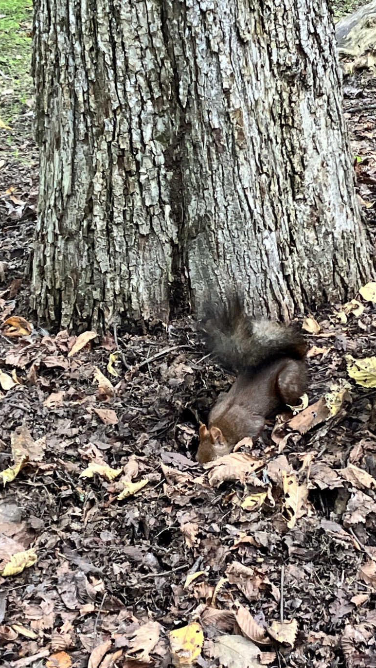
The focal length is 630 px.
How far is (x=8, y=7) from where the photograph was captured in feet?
30.0

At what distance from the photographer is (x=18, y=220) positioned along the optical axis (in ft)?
16.6

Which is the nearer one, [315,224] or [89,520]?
[89,520]

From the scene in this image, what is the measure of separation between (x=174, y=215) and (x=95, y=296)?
0.67 m

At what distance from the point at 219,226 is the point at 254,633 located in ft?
6.74

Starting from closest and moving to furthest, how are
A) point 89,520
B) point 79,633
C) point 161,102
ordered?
point 79,633 → point 89,520 → point 161,102

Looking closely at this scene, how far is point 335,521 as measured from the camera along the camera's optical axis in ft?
8.61

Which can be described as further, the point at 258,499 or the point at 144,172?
the point at 144,172

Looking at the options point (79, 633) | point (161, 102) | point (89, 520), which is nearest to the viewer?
point (79, 633)

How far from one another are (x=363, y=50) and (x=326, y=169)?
162 inches

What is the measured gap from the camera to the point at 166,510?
111 inches

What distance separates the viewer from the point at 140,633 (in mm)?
2319

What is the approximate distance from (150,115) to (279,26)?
787mm

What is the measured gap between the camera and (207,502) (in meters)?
2.85

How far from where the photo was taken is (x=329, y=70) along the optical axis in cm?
345

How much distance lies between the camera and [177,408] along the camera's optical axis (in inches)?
135

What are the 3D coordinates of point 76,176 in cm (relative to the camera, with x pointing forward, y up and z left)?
(350, 87, 61)

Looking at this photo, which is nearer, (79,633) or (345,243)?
(79,633)

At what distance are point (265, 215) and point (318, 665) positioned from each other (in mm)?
2211

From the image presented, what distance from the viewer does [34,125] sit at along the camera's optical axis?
3.67 meters

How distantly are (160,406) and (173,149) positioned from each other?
1379 millimetres

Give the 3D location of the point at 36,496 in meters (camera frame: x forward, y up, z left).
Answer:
(2.87, -0.74, 0.69)

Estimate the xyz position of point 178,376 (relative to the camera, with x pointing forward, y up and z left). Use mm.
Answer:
(3536, -239, 52)
